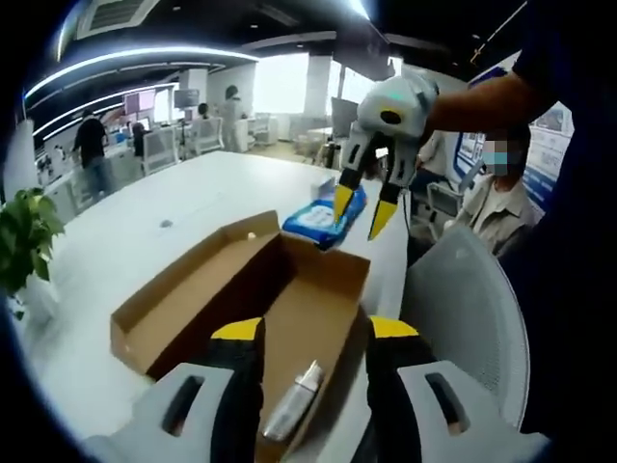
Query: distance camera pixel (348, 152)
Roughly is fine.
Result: 23 centimetres
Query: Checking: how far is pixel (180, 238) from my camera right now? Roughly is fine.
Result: 41 centimetres
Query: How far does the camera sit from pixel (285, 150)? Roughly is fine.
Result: 422 centimetres
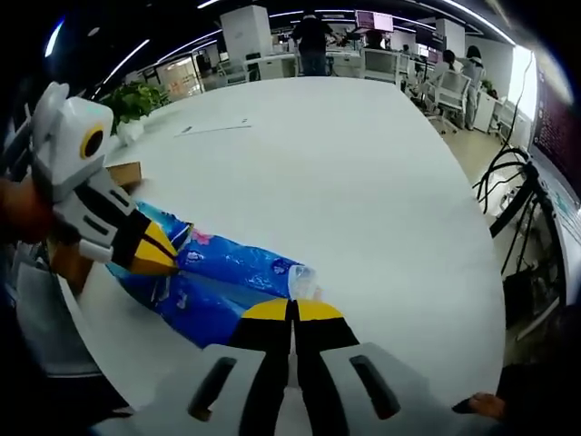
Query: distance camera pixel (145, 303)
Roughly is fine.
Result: 15 centimetres
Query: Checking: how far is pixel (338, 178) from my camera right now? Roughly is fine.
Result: 25 centimetres
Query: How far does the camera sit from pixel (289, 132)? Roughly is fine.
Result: 36 centimetres
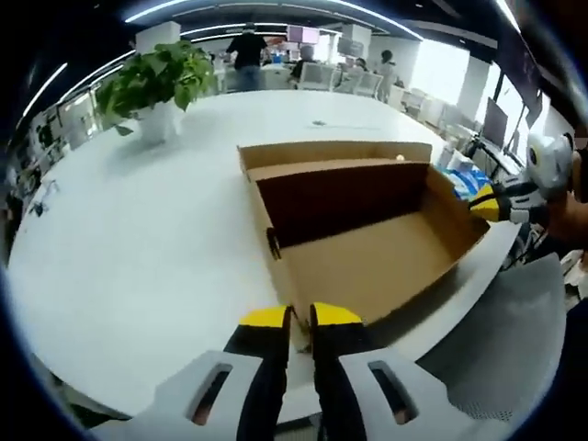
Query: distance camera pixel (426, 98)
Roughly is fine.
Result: 326 centimetres
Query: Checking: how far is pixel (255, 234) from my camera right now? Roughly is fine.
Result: 25 centimetres
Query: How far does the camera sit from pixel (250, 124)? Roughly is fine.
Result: 51 centimetres
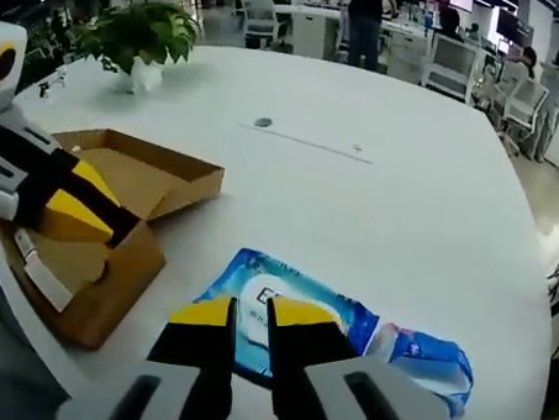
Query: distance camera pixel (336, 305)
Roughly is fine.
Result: 26 centimetres
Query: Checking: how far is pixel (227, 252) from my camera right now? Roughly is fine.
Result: 33 centimetres
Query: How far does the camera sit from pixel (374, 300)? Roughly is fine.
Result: 29 centimetres
